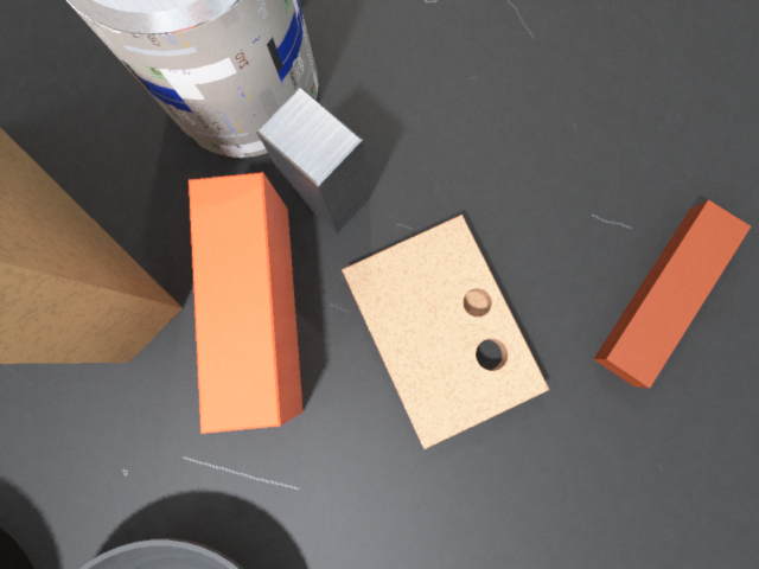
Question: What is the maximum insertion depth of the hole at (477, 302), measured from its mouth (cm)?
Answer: 1.1cm

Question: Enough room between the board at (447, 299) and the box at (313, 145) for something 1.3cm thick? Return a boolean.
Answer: true

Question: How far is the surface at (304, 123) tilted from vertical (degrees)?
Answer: 90°

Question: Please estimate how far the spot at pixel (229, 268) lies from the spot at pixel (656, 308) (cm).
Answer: 18.4cm

